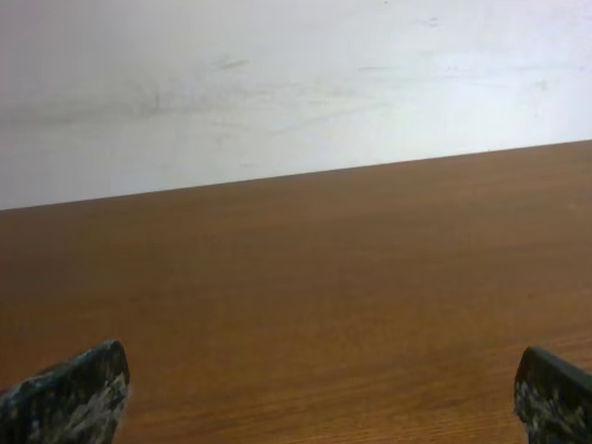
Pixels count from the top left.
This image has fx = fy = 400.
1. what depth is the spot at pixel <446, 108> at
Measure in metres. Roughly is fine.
about 0.59 metres
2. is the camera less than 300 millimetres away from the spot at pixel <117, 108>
nope
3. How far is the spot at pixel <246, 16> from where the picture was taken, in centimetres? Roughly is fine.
about 53 centimetres
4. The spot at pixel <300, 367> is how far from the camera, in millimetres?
about 308 millimetres
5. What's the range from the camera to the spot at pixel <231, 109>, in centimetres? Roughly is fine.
about 58 centimetres
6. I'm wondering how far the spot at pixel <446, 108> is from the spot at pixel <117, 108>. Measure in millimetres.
about 473 millimetres
